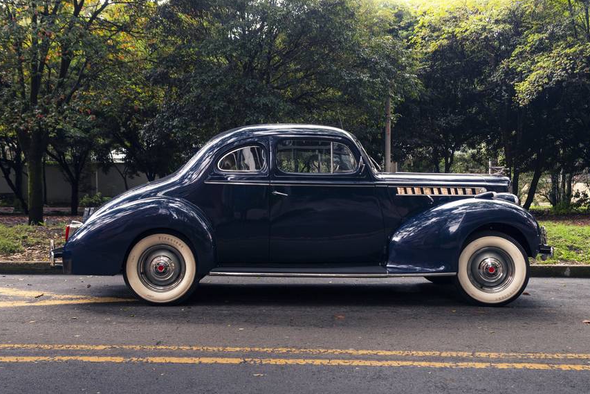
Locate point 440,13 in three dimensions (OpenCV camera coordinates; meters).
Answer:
(5.55, -7.00, 21.21)

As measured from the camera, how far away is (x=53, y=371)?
3.93m

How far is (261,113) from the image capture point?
13.3 meters

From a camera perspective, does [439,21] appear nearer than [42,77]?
No

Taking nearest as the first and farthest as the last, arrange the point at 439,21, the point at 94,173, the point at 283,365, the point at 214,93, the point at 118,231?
the point at 283,365 < the point at 118,231 < the point at 214,93 < the point at 439,21 < the point at 94,173

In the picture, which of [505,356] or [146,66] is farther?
[146,66]

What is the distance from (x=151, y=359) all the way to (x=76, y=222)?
9.29 ft

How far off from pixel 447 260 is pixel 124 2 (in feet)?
37.4

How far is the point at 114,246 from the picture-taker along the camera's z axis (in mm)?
5961

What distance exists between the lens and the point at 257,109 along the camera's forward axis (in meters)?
13.4

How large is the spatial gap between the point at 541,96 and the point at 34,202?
1876 cm

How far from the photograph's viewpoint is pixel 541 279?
326 inches

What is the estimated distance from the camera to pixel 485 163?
2696 cm

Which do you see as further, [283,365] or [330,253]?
[330,253]

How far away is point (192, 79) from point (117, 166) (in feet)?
63.4

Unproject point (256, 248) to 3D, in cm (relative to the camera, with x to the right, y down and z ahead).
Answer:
(-43, 57, 619)

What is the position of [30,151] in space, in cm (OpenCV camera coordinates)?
(-688, -117, 1455)

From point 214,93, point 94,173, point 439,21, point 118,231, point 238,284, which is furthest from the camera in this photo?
point 94,173

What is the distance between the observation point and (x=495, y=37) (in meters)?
20.5

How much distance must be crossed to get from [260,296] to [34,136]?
10362 millimetres

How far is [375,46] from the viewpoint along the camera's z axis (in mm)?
15342

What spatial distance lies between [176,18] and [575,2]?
12.3 metres

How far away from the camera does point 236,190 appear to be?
6210 mm
